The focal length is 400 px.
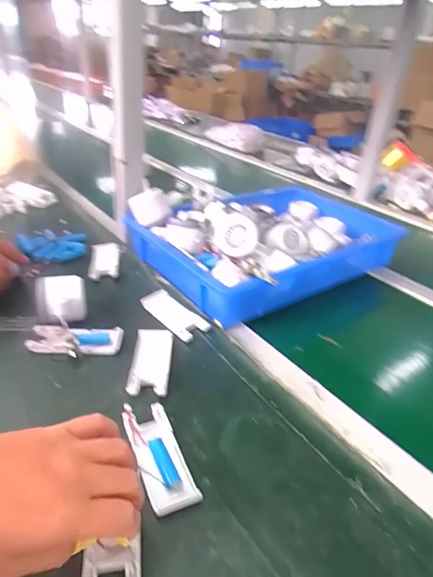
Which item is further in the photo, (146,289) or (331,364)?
(331,364)

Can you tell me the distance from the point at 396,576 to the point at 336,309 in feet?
1.527

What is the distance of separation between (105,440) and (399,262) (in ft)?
2.821

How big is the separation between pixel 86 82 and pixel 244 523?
9.253ft

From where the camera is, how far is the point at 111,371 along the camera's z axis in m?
0.458

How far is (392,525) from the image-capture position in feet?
1.097

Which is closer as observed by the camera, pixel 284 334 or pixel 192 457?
pixel 192 457

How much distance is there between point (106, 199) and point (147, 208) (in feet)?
4.208

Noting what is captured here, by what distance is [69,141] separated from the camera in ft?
5.204

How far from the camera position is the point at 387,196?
3.561ft

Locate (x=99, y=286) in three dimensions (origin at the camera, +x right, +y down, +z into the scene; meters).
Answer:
(-0.181, -0.003, 0.614)

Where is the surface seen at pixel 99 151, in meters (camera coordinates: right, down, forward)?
(-0.480, -0.564, 1.634)

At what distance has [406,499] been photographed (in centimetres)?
35.3

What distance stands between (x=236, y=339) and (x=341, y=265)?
0.209m

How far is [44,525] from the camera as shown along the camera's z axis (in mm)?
223

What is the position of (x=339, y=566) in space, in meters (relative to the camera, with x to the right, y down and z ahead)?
(0.094, 0.213, 0.304)

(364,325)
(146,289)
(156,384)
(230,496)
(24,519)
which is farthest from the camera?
(364,325)

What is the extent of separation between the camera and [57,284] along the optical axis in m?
0.513

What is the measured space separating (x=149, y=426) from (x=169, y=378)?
70mm

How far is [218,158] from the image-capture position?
1544 mm

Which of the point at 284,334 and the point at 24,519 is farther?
the point at 284,334

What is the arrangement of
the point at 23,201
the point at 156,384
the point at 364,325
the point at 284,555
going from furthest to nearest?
1. the point at 23,201
2. the point at 364,325
3. the point at 156,384
4. the point at 284,555

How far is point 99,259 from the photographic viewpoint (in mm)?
680
